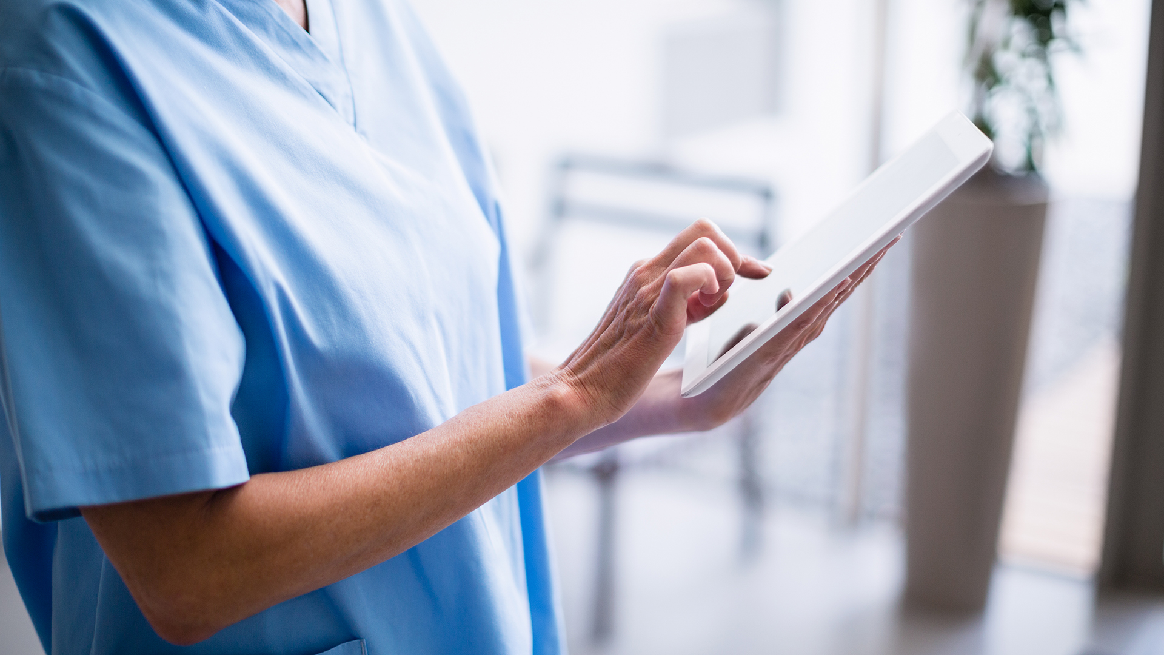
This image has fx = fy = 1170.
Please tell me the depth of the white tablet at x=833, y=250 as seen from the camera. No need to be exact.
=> The white tablet at x=833, y=250 sits about 68 cm away.
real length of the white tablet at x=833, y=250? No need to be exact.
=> About 22 cm.
